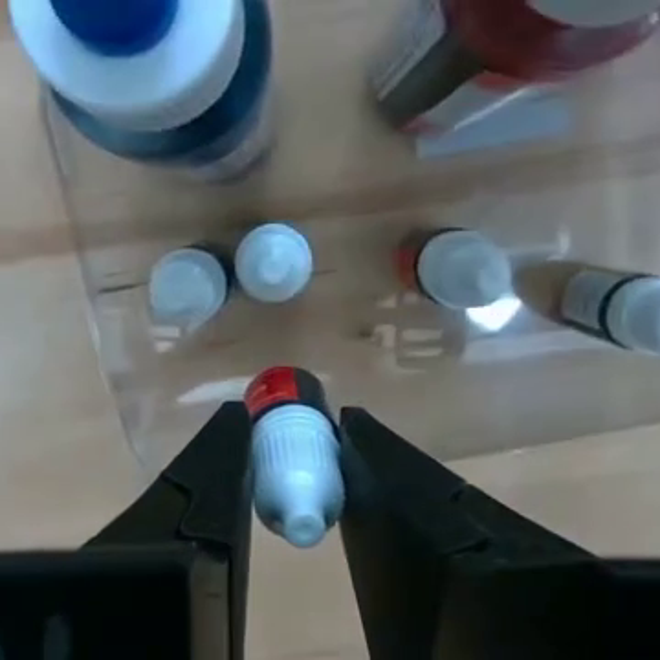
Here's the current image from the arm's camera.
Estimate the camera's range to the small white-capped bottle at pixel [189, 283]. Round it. Its depth is about 13 cm.
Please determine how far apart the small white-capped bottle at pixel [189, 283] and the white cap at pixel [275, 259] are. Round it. Somewhere around 2 cm.
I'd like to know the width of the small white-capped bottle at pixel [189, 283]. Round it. Close to 2 cm.
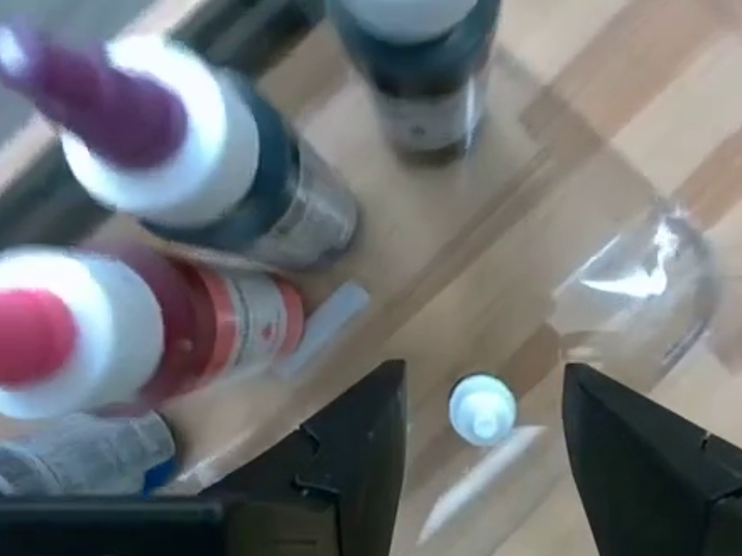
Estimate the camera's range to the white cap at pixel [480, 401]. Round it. Its depth is about 14 cm.
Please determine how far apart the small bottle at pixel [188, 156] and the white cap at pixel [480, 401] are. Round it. Somewhere around 9 cm.
